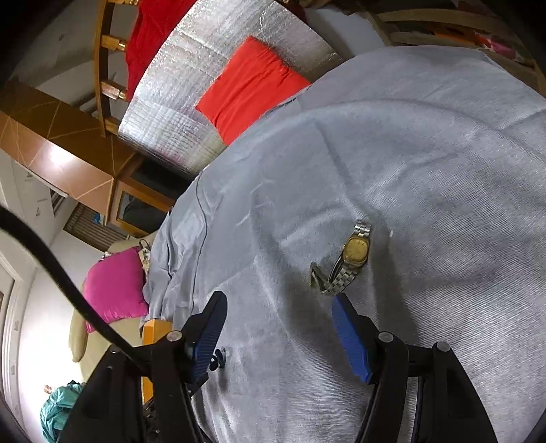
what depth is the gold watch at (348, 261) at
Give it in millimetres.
185
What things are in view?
Wristwatch, grey fabric, red cushion, pink cushion, silver quilted panel, wooden furniture, teal cloth, black gripper
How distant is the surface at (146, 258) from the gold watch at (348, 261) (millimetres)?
936
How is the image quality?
The photo is fairly clear and evenly lit, with wide-angle distortion and dark edges.
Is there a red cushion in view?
Yes, there is.
